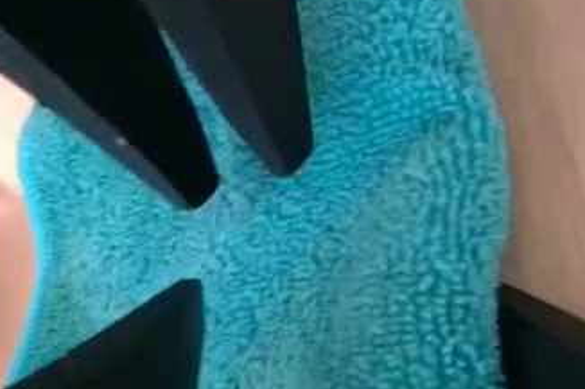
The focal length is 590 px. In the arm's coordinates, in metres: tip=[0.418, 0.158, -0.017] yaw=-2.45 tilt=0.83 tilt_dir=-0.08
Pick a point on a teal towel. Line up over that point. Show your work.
Teal towel: pixel (356, 246)
Where the gripper would land: (359, 310)
Offset right in the picture ≈ 0.002 m
Offset up in the picture ≈ 0.012 m
Picture right, in the arm's axes = (cos(yaw), sin(yaw)) = (cos(-2.45), sin(-2.45)) = (-0.770, -0.638)
Picture up, in the arm's axes = (-sin(yaw), cos(yaw)) = (0.638, -0.770)
Move = offset right * picture right + offset up * picture up = 0.002 * (-0.770, -0.638) + 0.012 * (0.638, -0.770) = (0.006, -0.011) m
Goal = tip + move = (0.418, 0.158) + (0.006, -0.011) = (0.424, 0.147) m
Length of the move = sqrt(0.006^2 + (-0.011)^2) = 0.013 m
Lined up already (within 0.02 m)? 0.013 < 0.02, so yes
